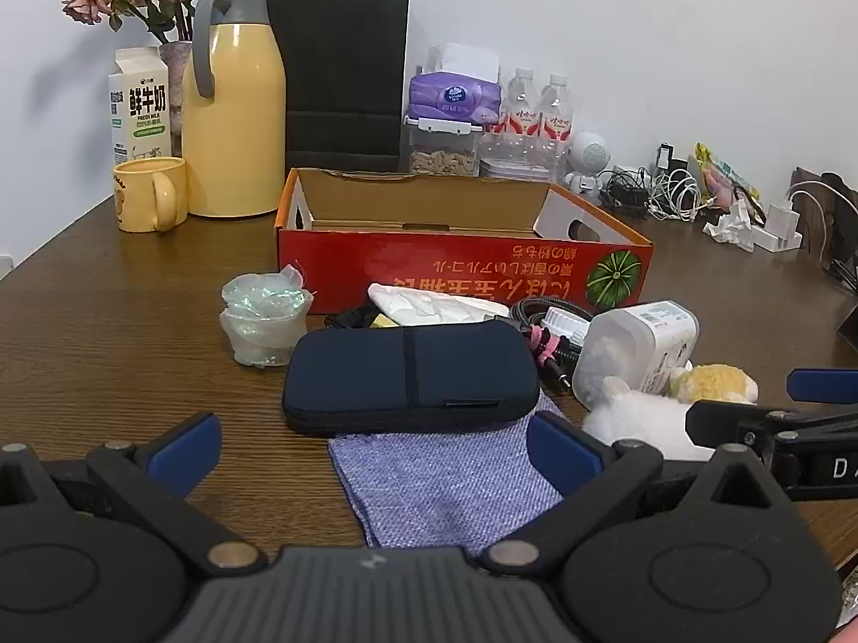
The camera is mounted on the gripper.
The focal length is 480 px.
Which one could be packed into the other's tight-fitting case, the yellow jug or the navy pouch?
the navy pouch

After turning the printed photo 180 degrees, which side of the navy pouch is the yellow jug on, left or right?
right

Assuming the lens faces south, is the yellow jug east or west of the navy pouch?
east

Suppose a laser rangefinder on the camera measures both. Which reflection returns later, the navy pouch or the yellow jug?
the yellow jug

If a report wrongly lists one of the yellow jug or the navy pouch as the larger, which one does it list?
the navy pouch

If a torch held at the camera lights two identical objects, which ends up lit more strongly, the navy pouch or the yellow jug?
the navy pouch

